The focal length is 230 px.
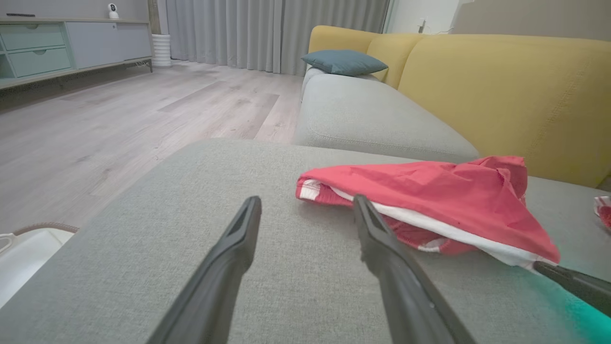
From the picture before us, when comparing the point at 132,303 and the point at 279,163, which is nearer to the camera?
the point at 132,303

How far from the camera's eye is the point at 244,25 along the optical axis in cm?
325.7

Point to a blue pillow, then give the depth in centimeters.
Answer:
(343, 62), 159.3 centimeters

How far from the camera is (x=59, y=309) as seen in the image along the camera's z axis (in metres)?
0.179

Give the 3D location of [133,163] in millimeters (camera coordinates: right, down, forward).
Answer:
(-762, -83, 1015)

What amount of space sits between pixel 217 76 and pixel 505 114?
288.9 centimetres

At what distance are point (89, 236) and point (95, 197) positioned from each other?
767mm

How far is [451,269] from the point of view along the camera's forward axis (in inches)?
9.46

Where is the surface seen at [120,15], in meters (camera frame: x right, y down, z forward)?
(-1.976, -1.783, 2.358)

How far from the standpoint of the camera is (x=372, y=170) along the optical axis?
0.302 meters

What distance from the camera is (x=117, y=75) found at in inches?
89.73

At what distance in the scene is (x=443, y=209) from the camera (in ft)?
0.827

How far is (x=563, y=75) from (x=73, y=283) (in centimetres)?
96.7

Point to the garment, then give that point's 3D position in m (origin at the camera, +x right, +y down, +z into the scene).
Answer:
(429, 191), at (0.154, 0.011, 0.287)

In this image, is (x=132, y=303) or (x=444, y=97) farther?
(x=444, y=97)

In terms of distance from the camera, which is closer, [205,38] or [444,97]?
[444,97]

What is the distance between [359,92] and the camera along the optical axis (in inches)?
41.68

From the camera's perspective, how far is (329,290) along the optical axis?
0.211 metres

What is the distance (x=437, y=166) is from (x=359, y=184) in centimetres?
11.5
